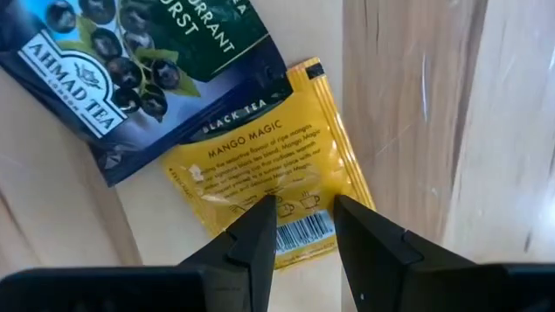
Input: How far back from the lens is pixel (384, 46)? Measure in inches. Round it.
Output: ~3 inches.
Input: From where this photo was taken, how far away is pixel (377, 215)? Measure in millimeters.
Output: ~85 millimeters.
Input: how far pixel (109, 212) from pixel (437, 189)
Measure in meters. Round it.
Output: ~0.13 meters.
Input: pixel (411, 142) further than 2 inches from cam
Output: Yes.
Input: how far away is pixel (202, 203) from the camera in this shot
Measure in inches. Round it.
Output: ~4 inches.
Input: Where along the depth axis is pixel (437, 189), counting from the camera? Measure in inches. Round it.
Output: ~4 inches.
